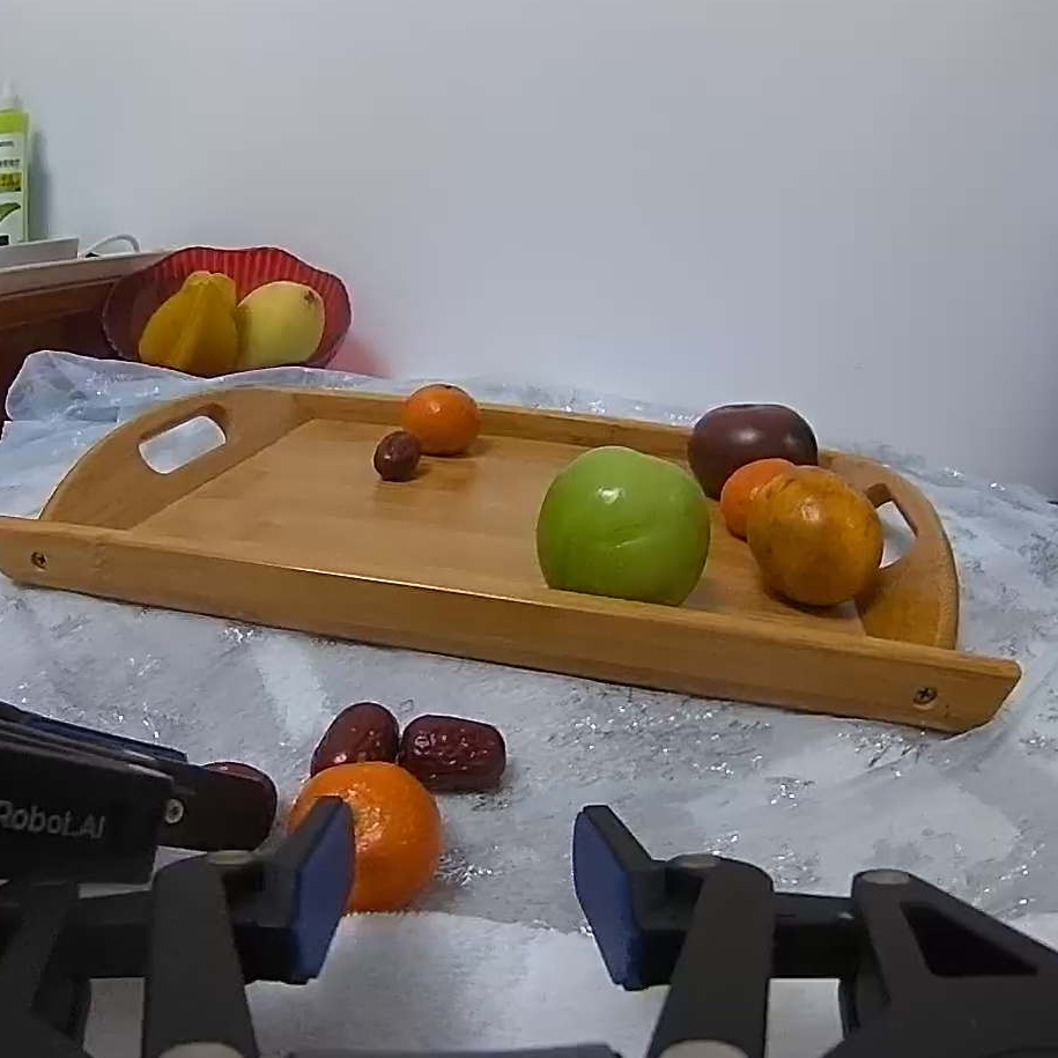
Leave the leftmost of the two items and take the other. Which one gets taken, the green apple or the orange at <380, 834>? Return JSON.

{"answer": "the green apple"}

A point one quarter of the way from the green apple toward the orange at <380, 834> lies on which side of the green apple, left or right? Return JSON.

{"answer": "left"}

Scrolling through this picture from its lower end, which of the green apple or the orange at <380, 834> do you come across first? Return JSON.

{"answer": "the orange"}

